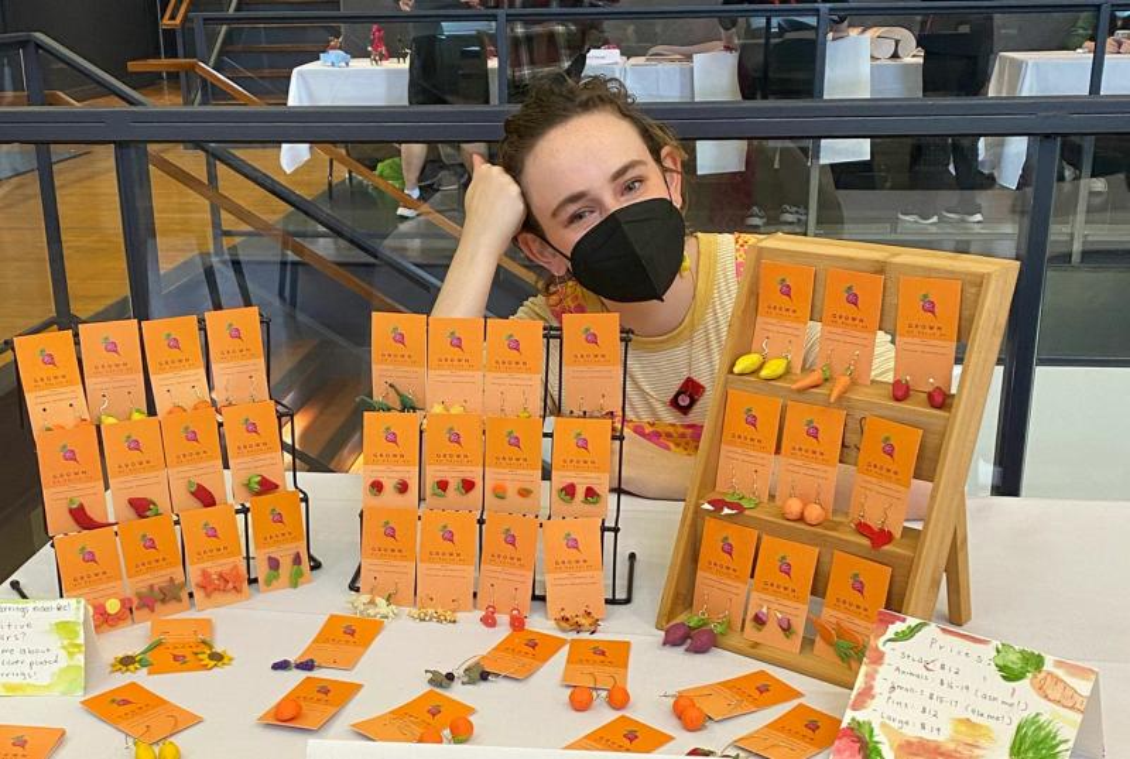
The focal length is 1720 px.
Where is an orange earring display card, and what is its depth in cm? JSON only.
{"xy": [113, 368], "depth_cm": 172.1}
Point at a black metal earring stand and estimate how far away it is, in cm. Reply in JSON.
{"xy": [620, 469], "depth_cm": 177.8}
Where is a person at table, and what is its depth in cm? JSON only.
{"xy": [610, 257], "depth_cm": 180.9}
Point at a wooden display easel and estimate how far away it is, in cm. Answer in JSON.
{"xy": [863, 400], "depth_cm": 162.7}
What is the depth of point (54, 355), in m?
1.703
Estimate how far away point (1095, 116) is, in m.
2.089
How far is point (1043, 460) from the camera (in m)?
2.574
